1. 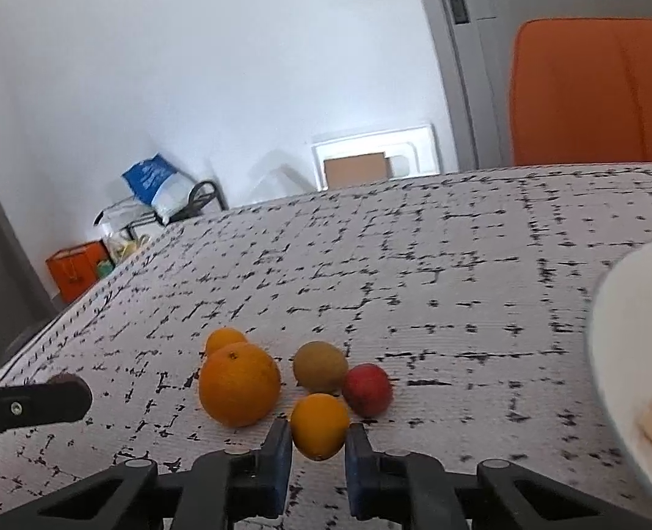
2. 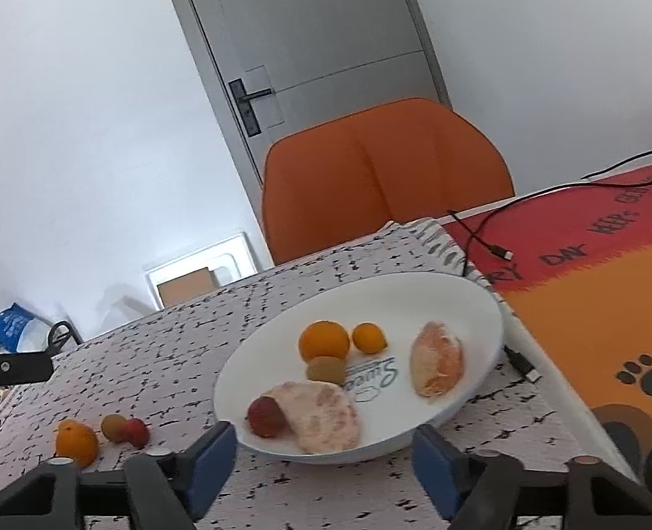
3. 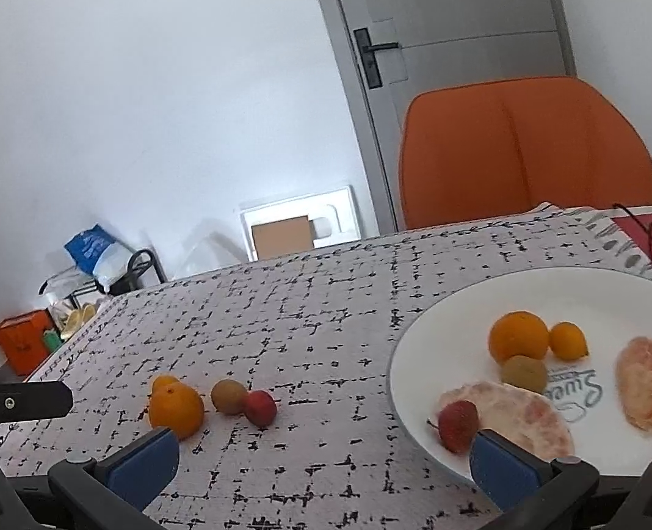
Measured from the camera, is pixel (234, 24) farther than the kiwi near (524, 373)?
yep
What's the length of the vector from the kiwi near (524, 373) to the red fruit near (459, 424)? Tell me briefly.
Looks like 58 mm.
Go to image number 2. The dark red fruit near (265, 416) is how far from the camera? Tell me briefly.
Looks like 275 mm.
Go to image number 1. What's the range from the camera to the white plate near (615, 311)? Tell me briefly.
164 mm or so.
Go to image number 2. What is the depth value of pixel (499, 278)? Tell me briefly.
Close to 411 mm.
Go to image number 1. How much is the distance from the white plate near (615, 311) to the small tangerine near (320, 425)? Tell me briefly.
Approximately 133 mm.
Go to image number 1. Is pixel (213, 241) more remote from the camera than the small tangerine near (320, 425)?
yep
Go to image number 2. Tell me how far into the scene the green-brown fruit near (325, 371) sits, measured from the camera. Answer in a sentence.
That's 313 mm.
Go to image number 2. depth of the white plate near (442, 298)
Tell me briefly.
343 mm.
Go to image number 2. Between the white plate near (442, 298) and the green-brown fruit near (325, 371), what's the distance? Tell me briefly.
107 mm or so.
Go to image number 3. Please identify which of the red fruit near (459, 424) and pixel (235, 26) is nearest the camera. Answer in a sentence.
Pretty sure it's the red fruit near (459, 424).
